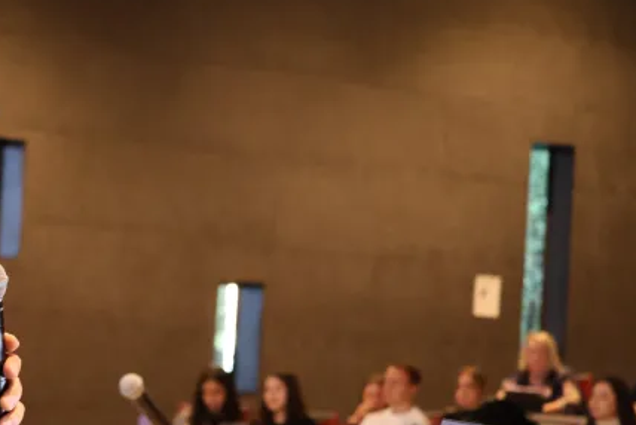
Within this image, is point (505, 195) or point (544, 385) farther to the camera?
point (505, 195)

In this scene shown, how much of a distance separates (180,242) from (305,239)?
45.8 inches

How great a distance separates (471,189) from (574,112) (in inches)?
52.7

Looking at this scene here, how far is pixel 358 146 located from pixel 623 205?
2752mm

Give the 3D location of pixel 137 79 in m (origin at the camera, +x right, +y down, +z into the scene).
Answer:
(-1.54, -1.13, 11.60)

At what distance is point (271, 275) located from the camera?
11972mm

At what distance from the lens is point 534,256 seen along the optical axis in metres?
13.1

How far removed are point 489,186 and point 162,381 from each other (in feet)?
11.9

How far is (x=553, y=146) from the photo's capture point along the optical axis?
43.5 feet

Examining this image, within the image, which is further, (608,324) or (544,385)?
(608,324)

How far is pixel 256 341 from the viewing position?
11927 mm

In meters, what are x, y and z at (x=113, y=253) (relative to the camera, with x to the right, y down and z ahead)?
(-1.71, 0.34, 11.36)

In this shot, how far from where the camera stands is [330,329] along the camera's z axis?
1211 cm

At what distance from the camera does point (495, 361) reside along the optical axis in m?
12.7

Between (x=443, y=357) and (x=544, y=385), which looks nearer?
(x=544, y=385)

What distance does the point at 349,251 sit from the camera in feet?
40.2

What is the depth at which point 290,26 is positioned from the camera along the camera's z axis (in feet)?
39.9

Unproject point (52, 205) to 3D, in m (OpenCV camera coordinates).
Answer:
(-2.19, -0.06, 11.15)

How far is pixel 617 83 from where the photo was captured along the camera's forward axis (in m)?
13.4

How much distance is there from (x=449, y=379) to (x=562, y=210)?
2.06 meters

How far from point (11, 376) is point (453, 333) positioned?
442 inches
